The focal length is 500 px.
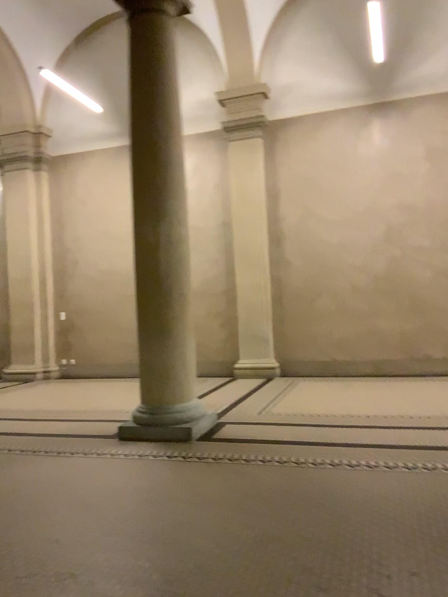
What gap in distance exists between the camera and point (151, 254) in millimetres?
4586

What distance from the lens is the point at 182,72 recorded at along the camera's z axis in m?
4.80

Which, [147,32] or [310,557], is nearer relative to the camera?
[310,557]

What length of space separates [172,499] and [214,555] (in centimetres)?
75

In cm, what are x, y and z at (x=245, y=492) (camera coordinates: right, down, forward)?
(14, 123, 307)

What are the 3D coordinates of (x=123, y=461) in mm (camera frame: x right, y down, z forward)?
(-755, 1291, 3785)

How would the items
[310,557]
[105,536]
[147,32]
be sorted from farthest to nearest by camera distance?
[147,32] > [105,536] > [310,557]

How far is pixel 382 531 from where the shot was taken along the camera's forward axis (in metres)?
2.46

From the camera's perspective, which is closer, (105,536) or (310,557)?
(310,557)

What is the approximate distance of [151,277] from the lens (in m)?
4.59

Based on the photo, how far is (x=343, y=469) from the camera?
3.45 meters

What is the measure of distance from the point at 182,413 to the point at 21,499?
66.3 inches

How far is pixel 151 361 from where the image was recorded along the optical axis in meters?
4.57

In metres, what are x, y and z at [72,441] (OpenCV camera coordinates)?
(-1.33, 1.31, 4.39)

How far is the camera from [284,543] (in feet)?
7.78

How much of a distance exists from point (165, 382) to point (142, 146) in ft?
7.13

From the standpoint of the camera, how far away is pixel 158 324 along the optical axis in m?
4.53

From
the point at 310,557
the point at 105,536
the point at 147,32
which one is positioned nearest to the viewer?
the point at 310,557

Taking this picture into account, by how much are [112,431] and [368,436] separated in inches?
89.6

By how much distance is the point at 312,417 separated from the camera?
15.6 feet

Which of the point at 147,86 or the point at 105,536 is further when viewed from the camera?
the point at 147,86

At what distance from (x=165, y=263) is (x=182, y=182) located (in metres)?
0.79

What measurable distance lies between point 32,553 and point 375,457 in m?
2.42
